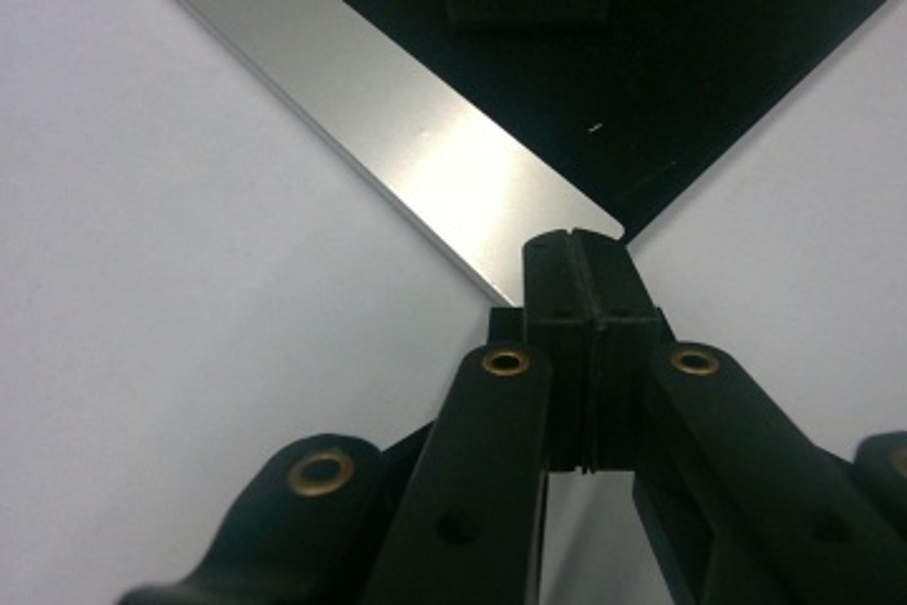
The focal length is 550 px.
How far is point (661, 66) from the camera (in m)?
0.130
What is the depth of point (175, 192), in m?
0.126
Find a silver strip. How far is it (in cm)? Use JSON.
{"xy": [482, 195], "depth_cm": 11.7}
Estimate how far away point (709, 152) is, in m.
0.128
